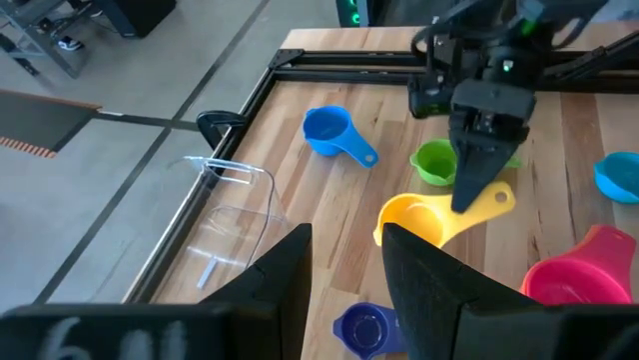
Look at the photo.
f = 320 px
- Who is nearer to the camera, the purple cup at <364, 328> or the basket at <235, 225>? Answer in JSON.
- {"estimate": "purple cup"}
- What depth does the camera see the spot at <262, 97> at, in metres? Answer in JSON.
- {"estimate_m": 0.643}
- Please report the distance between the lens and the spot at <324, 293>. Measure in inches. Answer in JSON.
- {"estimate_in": 15.6}
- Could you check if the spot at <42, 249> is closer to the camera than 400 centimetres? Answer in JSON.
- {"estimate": true}
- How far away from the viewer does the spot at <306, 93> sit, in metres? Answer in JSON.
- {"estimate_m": 0.633}
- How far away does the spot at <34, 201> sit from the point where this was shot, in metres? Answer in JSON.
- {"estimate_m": 2.045}
